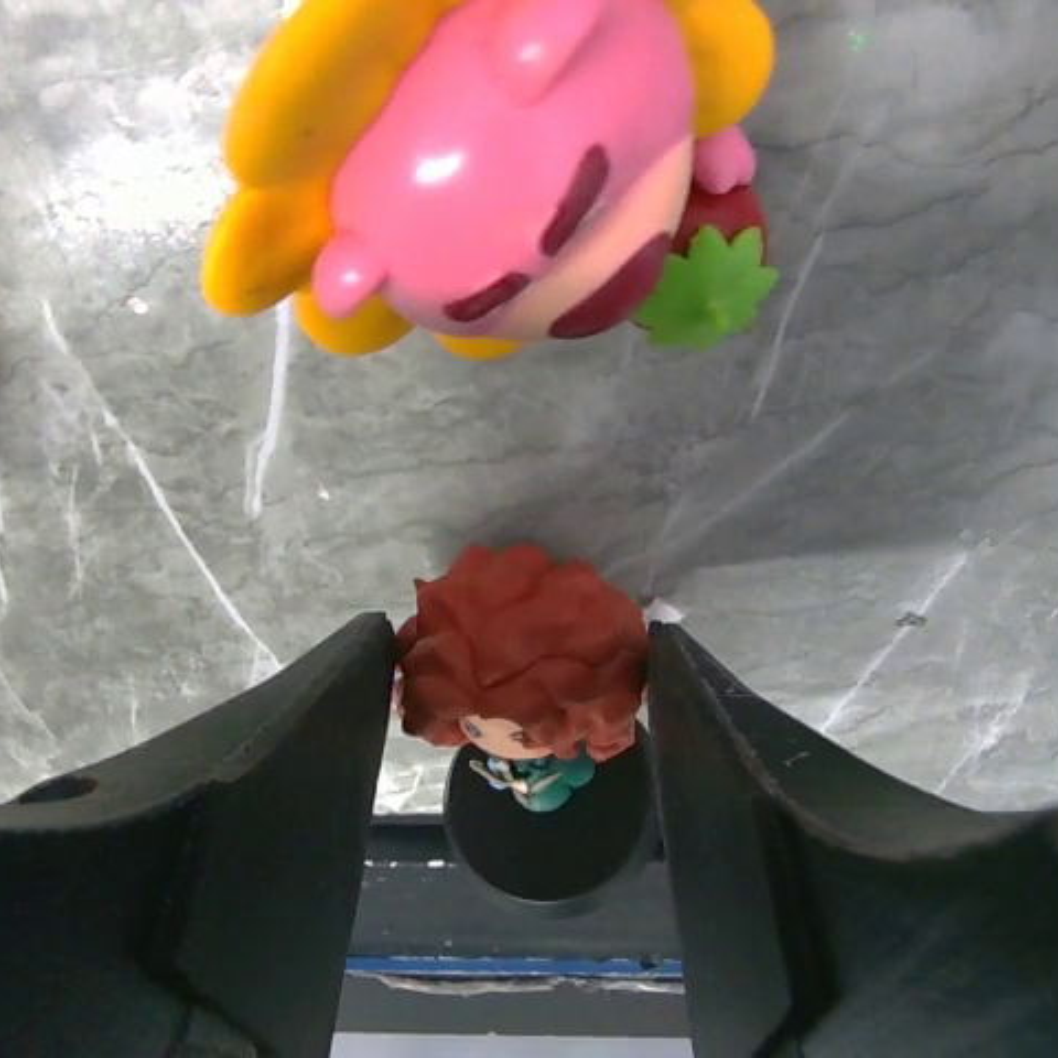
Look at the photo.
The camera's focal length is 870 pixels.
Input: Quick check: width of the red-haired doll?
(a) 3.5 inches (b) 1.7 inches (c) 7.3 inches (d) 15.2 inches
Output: b
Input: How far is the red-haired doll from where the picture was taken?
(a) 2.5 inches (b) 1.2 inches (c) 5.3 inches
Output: c
